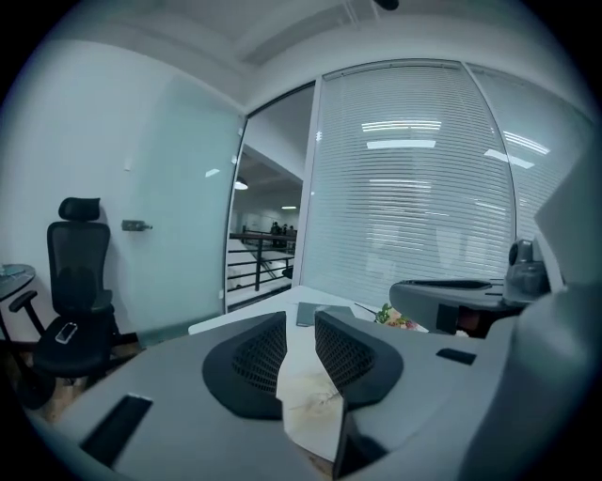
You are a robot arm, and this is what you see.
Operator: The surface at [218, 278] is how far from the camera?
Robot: About 1344 mm.
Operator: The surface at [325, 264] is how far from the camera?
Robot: About 745 mm.
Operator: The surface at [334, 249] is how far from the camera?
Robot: About 722 mm.
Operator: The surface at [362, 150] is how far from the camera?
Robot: About 634 mm.
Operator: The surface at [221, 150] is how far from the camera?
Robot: About 1148 mm.
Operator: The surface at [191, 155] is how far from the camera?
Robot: About 928 mm.
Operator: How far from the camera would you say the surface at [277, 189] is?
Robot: About 3218 mm from the camera.
